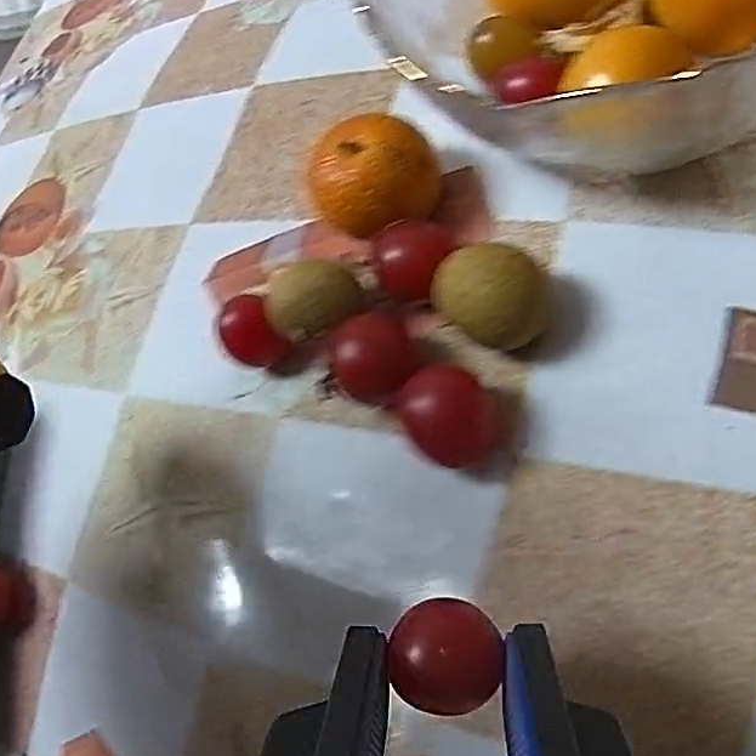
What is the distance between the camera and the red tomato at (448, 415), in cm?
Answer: 16.2 cm
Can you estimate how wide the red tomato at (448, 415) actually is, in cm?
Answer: 2.4 cm
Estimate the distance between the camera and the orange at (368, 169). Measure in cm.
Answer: 18.0 cm
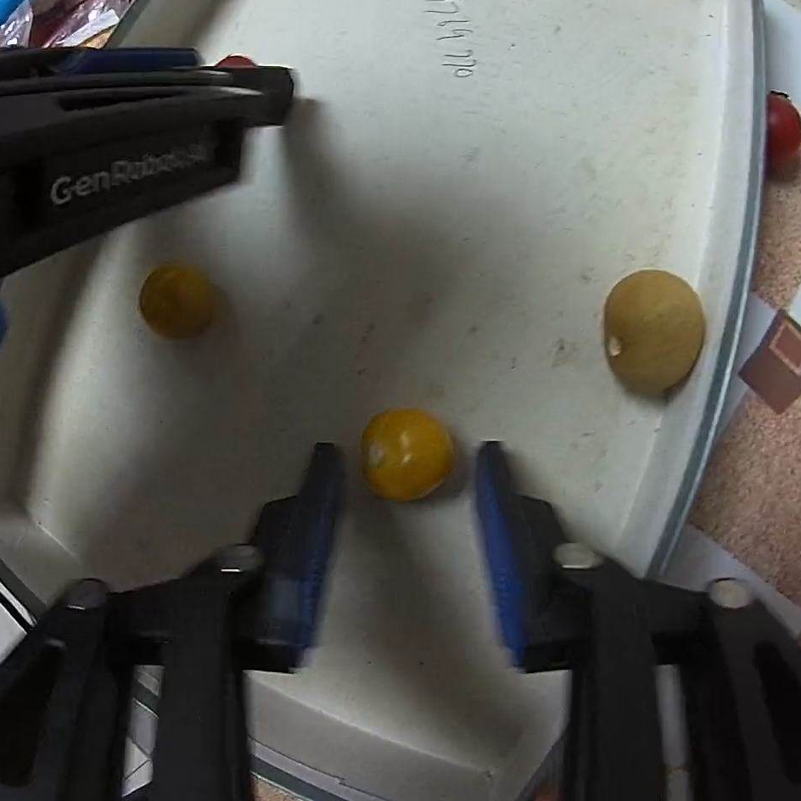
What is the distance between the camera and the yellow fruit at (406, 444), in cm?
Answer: 11.6 cm
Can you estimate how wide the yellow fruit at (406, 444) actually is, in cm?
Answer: 2.1 cm
